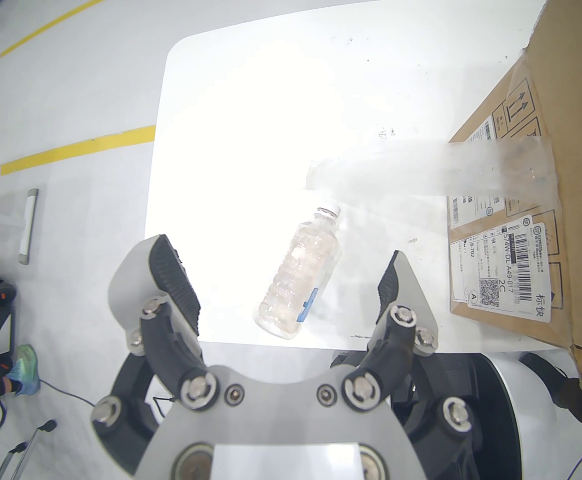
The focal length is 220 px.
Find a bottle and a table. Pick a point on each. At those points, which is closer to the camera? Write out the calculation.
Bottle: pixel (297, 277), depth: about 26.2 cm
Table: pixel (255, 91), depth: about 37.8 cm
Comparison: 26.2 < 37.8
Closer to the camera: bottle
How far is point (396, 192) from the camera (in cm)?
31.1
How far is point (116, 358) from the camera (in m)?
1.006
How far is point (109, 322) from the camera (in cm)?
103.9
